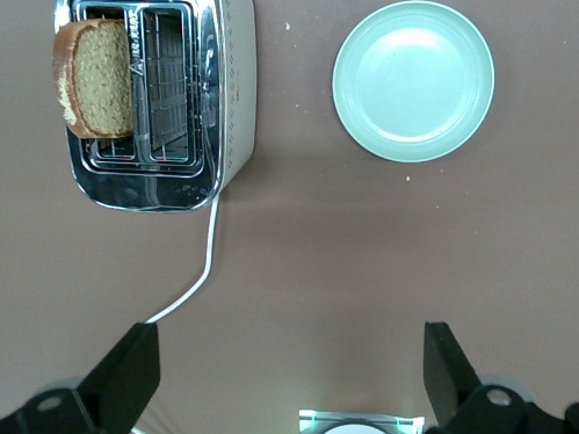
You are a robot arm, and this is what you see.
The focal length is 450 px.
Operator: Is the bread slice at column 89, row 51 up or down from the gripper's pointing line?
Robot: Up.
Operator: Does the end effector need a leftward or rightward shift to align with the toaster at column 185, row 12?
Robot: Left.
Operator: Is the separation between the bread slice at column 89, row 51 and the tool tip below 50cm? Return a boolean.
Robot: True
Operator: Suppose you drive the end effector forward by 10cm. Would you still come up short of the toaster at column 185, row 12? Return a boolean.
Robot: True
